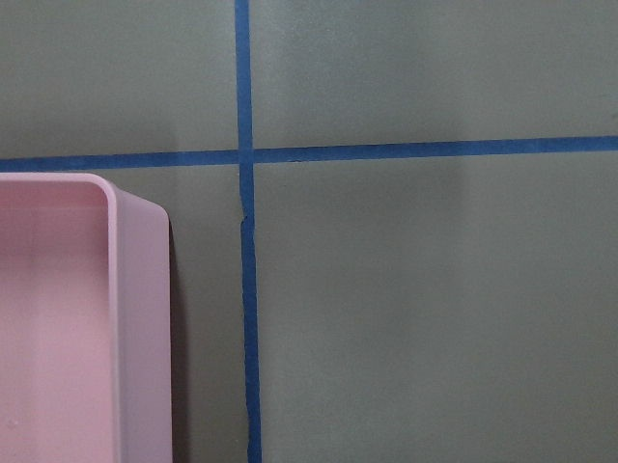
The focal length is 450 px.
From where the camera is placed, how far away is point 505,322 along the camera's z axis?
1.042 feet

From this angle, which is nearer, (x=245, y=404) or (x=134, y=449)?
(x=134, y=449)

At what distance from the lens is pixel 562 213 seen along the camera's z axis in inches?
12.46

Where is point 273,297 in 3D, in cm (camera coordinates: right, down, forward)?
(-2.6, 4.9, 32.0)

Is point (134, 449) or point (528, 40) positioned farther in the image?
point (528, 40)

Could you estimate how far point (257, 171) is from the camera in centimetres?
32.0

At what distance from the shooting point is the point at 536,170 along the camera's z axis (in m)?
0.32

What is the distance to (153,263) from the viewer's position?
0.28m

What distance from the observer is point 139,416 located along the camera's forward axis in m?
0.25

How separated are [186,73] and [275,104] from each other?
0.07 metres

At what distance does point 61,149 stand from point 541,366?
377 mm

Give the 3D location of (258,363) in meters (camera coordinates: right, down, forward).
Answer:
(-0.037, 0.096, 0.321)

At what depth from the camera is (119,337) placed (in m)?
0.22

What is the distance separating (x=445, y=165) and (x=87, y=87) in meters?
0.26

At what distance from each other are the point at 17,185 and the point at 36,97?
12.4cm

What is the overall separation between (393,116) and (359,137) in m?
0.03

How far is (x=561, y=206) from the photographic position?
1.039 ft

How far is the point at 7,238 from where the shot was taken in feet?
1.05

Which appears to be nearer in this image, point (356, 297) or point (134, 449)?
point (134, 449)

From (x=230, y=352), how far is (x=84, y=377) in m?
0.10

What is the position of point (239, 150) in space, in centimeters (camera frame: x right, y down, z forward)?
(-5.0, -5.7, 32.0)
